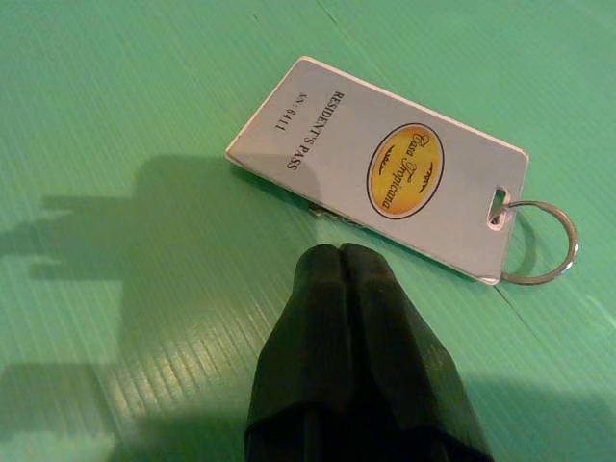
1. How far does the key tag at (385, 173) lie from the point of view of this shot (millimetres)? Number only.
112
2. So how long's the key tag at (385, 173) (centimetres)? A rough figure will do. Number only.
10
